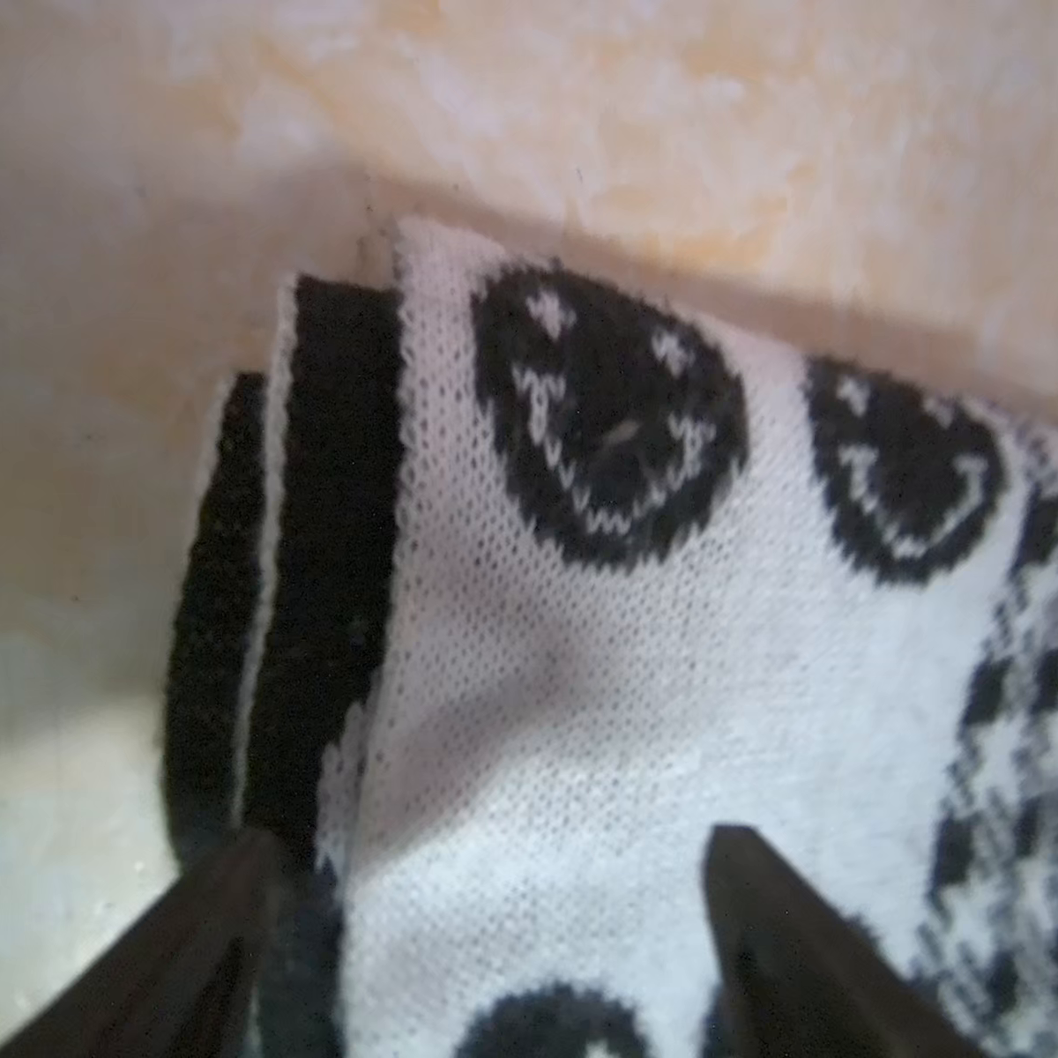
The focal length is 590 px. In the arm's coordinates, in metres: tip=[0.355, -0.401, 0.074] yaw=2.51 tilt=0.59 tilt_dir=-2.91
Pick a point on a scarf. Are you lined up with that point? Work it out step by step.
Scarf: at (639, 687)
Spot straight below the gripper: (447, 808)
Gap right in the picture ~ 0.042 m
Gap up in the picture ~ 0.017 m
Picture right, in the arm's axes = (cos(yaw), sin(yaw)) = (cos(2.51), sin(2.51)) = (-0.807, 0.590)
Picture up, in the arm's axes = (-sin(yaw), cos(yaw)) = (-0.590, -0.807)
Move = gap right * picture right + gap up * picture up = 0.042 * (-0.807, 0.590) + 0.017 * (-0.590, -0.807) = (-0.044, 0.011) m
Goal = tip + move = (0.355, -0.401) + (-0.044, 0.011) = (0.311, -0.390) m
Length of the move = sqrt((-0.044)**2 + 0.011**2) = 0.045 m
Lined up (within 0.02 m)? 0.045 >= 0.02, so no
